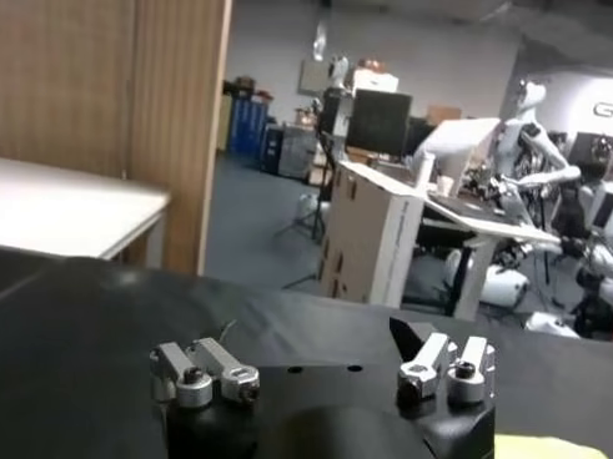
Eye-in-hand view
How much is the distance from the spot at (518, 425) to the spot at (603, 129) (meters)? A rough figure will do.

7.1 m

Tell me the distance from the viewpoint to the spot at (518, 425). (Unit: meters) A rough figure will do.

0.4 m

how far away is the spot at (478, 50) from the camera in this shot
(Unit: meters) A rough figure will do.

6.5 m

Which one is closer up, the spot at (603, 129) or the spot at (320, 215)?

the spot at (320, 215)

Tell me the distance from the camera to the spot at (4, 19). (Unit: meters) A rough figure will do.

1.2 m

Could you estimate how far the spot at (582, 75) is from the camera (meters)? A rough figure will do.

6.1 m

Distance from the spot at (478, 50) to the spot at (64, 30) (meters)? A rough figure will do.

6.7 m

